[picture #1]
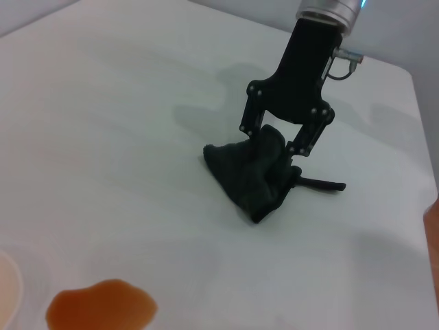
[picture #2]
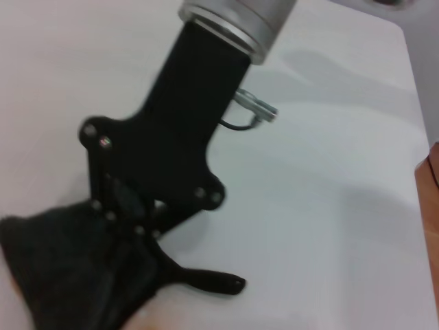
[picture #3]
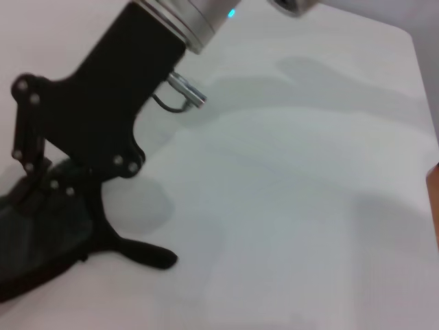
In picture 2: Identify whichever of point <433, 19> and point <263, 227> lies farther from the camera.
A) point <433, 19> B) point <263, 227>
A)
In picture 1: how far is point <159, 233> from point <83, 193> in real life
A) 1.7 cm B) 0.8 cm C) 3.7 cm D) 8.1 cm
D)
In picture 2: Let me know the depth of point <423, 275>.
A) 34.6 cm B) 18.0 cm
A)
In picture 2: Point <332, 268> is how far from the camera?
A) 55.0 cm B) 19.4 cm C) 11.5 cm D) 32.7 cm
D)
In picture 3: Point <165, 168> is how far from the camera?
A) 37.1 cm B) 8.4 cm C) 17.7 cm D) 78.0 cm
A)
